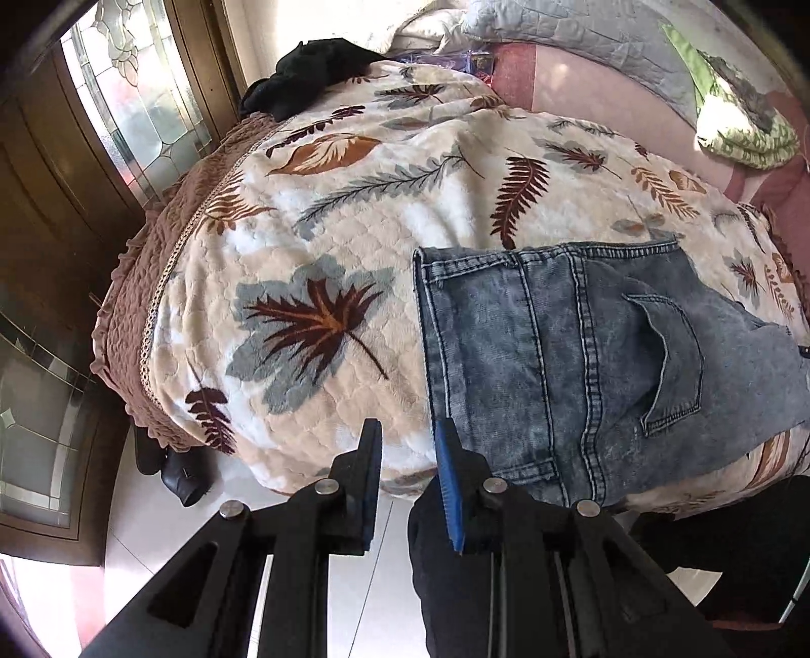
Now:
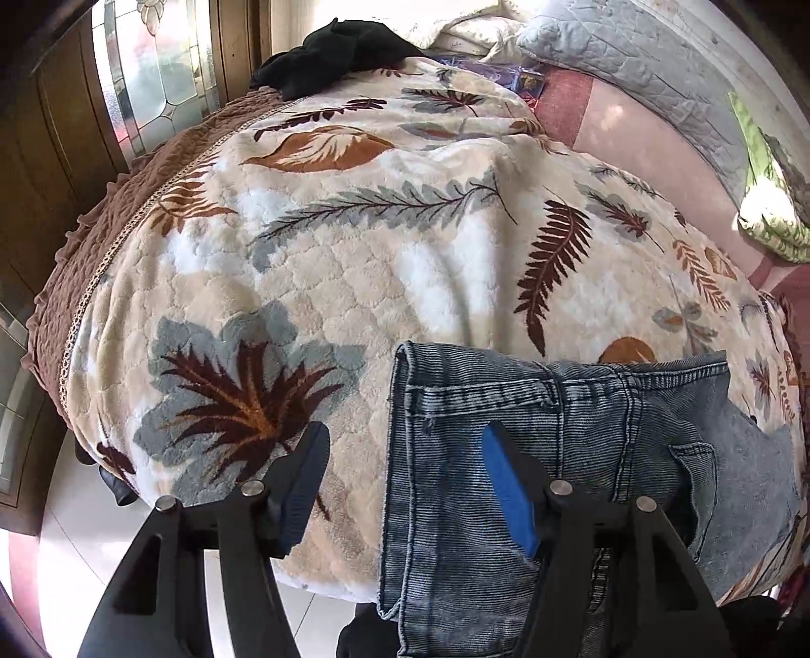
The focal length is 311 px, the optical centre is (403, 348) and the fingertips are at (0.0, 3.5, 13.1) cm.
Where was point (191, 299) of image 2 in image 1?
[260, 267]
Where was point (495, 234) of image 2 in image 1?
[466, 186]
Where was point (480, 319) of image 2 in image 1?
[465, 239]
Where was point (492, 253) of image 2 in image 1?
[466, 198]
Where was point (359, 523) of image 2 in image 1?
[409, 378]
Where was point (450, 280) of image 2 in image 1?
[441, 221]
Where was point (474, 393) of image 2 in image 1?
[461, 262]
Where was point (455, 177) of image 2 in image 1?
[431, 154]
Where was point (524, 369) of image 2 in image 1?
[493, 251]
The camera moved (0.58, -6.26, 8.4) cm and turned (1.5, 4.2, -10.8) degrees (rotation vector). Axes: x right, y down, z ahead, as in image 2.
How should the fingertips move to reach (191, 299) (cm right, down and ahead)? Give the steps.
In image 1: (260, 267)
Lens distortion: too large to triangulate
Estimated depth ≈ 17.4 cm
Right of the camera ≈ -14.4 cm
Down from the camera ≈ -3.3 cm
From the fingertips = (right, down, depth) − fingertips = (-14.4, -3.3, 17.4) − (0.0, 3.5, 13.1) = (-14.4, -6.8, 4.3) cm
Between the fingers? no
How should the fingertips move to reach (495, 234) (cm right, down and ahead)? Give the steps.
In image 1: (466, 186)
Lens distortion: too large to triangulate
Estimated depth ≈ 21.4 cm
Right of the camera ≈ 6.8 cm
Down from the camera ≈ -8.5 cm
From the fingertips = (right, down, depth) − fingertips = (6.8, -8.5, 21.4) − (0.0, 3.5, 13.1) = (6.8, -12.0, 8.3) cm
Between the fingers? no
